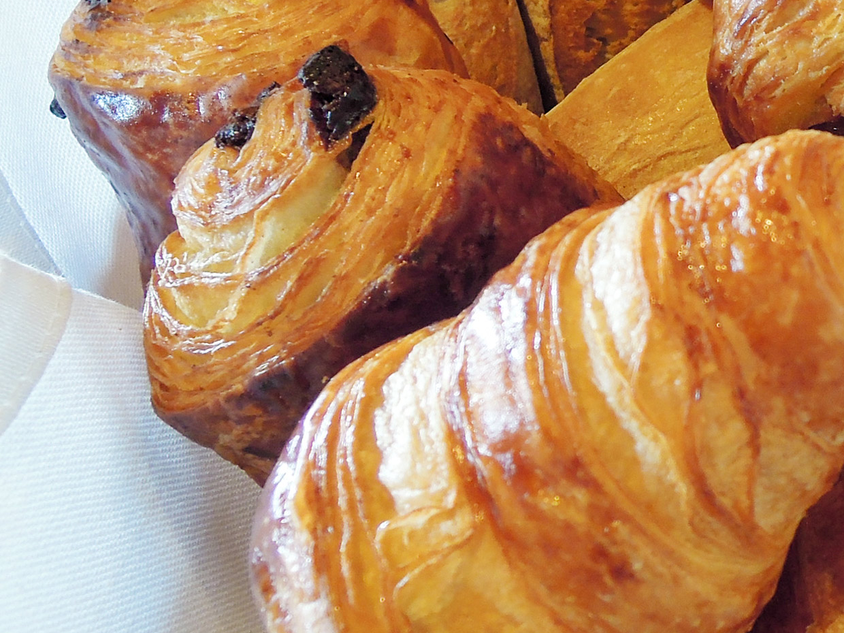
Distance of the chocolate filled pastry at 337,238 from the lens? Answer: 0.246 meters.
